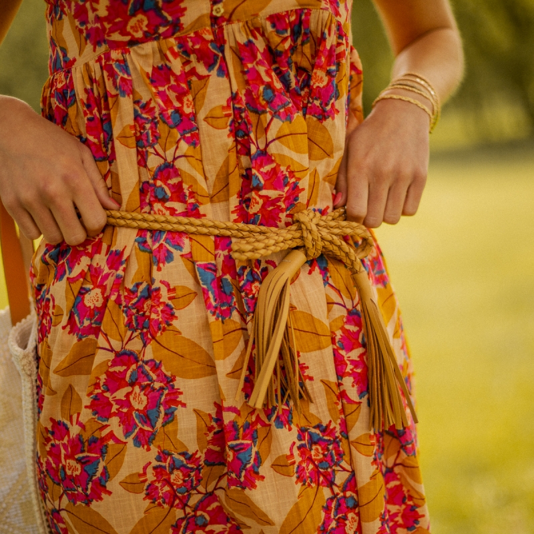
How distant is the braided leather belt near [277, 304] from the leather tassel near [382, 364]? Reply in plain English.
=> Roughly 119 mm.
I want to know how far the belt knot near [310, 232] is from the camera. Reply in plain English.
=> That's 686 mm.
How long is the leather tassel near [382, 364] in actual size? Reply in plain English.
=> Best guess, 151 mm.
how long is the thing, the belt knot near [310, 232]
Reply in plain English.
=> 44 mm, roughly.
